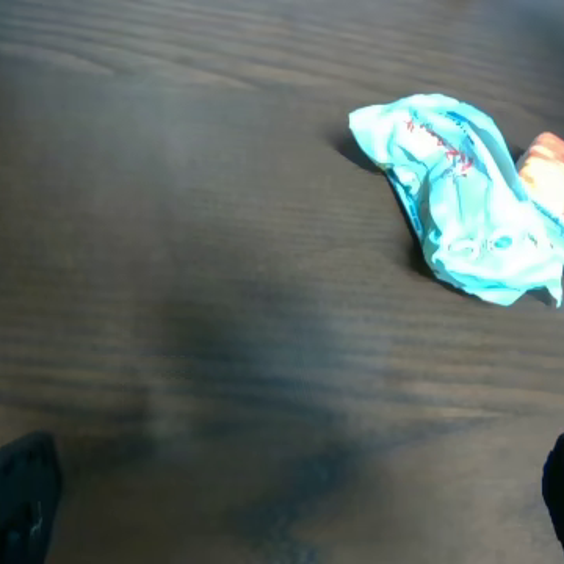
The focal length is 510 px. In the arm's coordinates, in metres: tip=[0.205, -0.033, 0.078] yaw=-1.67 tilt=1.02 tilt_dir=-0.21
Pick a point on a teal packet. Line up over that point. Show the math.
Teal packet: pixel (430, 140)
Where the gripper would land: (244, 518)
Offset right in the image ≈ 0.068 m
Offset up in the image ≈ 0.151 m
Image right, in the arm's axes = (cos(yaw), sin(yaw)) = (cos(-1.67), sin(-1.67)) = (-0.099, -0.995)
Image up, in the arm's axes = (-sin(yaw), cos(yaw)) = (0.995, -0.099)
Move = offset right × image right + offset up × image up = 0.068 × (-0.099, -0.995) + 0.151 × (0.995, -0.099) = (0.144, -0.083) m
New position = tip + move = (0.205, -0.033) + (0.144, -0.083) = (0.349, -0.116) m
Length of the move = √(0.144² + (-0.083)²) = 0.166 m
Already lined up (within 0.02 m)? 0.166 ≥ 0.02, so no
